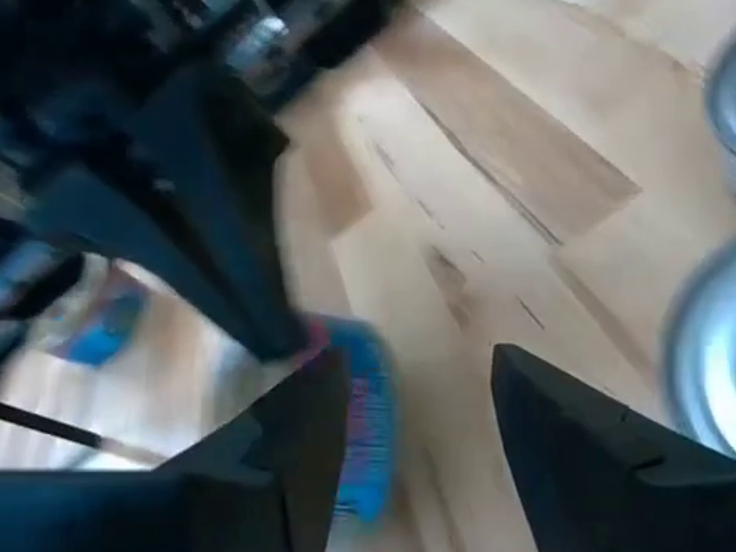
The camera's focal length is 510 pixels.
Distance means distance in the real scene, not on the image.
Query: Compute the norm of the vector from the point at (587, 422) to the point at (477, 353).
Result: The distance separating the point at (587, 422) and the point at (477, 353) is roughly 12.9 centimetres.
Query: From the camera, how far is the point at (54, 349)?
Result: The estimated depth of the point at (54, 349) from the camera is 37.9 centimetres.
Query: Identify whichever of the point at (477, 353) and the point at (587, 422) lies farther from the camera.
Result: From the camera's viewpoint, the farther of the point at (477, 353) and the point at (587, 422) is the point at (477, 353).
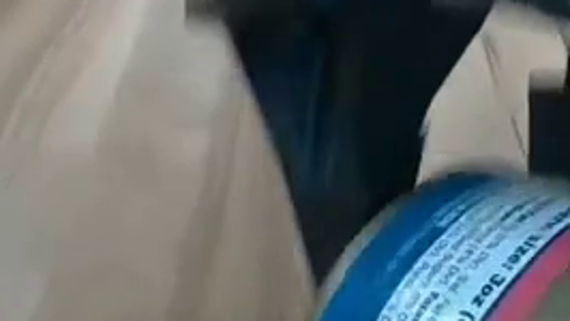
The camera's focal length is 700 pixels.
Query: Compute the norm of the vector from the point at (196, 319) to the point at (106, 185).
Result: The distance separating the point at (196, 319) and the point at (106, 185) is roughly 5.9 centimetres.
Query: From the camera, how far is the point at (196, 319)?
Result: The estimated depth of the point at (196, 319) from the camera is 18.9 centimetres.
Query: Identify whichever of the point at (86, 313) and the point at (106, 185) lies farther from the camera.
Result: From the camera's viewpoint, the farther of the point at (86, 313) and the point at (106, 185) is the point at (106, 185).
